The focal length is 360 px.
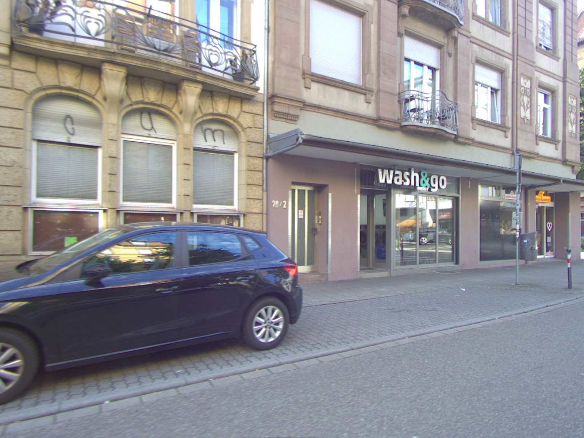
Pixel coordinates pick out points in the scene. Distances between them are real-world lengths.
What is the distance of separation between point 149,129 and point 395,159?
6071mm

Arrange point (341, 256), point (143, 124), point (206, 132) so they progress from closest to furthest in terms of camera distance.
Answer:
point (143, 124) → point (206, 132) → point (341, 256)

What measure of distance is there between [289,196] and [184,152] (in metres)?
2.81

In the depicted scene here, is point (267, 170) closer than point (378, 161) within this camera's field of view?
Yes

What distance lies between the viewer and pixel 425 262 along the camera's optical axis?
11.2 m

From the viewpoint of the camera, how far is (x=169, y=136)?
755 cm

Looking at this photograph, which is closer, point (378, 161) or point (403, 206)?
point (378, 161)

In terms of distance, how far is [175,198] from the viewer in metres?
7.39

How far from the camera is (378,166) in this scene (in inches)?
387

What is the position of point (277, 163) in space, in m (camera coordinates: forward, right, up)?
(8.40, -0.35, 1.25)

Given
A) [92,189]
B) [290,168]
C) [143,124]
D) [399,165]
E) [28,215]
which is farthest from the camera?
[399,165]

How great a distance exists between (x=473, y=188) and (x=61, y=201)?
12.0 meters

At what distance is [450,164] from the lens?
10333 mm

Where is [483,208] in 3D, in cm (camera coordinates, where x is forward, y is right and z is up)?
(1290, 680, 35)

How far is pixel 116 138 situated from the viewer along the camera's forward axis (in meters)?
7.03

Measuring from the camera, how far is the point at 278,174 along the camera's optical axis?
27.6 ft

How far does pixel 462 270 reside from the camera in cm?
1108

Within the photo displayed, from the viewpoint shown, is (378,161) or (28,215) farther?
(378,161)

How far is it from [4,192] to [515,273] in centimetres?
1241

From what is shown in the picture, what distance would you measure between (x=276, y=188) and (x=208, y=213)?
5.43ft

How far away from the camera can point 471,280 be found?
30.7 feet

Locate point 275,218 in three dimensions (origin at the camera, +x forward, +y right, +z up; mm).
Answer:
(8361, -388, 12)

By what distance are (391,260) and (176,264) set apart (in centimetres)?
786
